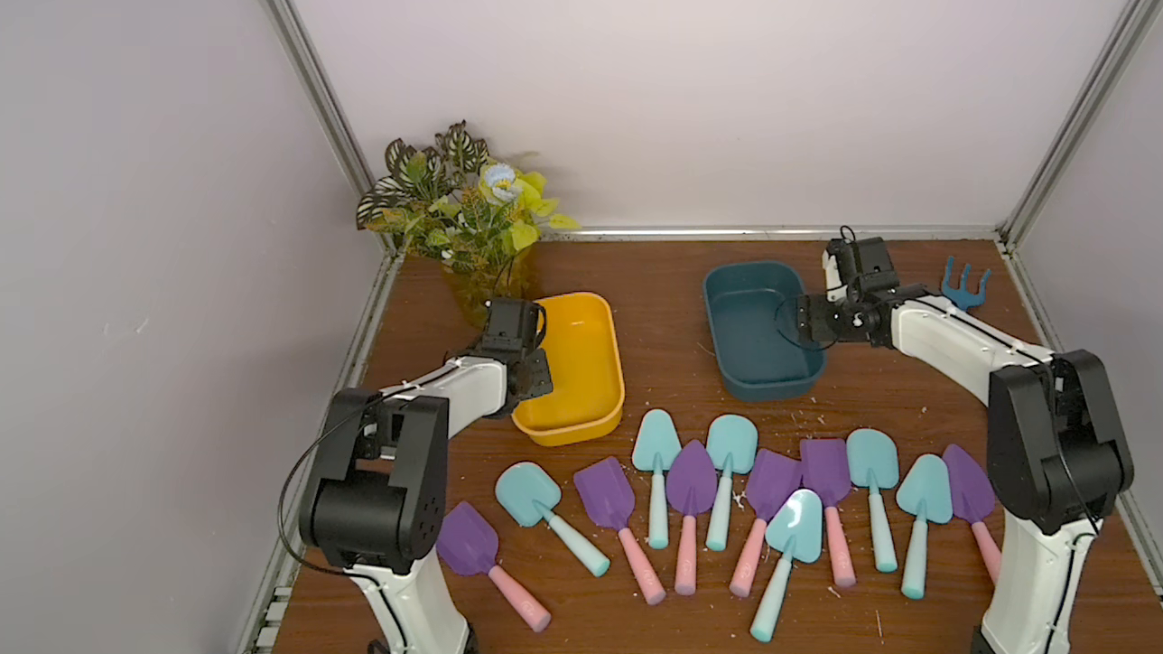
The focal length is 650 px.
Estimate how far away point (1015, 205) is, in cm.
120.8
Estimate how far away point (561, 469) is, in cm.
92.1
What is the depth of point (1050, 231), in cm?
117.4
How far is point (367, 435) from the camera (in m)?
0.555
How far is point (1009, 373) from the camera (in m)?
0.547
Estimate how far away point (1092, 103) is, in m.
1.006
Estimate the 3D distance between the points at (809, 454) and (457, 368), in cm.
52.0
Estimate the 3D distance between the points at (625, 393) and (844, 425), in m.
0.333
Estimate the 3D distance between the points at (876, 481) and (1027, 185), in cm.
62.7
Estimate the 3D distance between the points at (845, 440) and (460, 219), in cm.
65.7
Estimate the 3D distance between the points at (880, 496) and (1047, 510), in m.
0.382
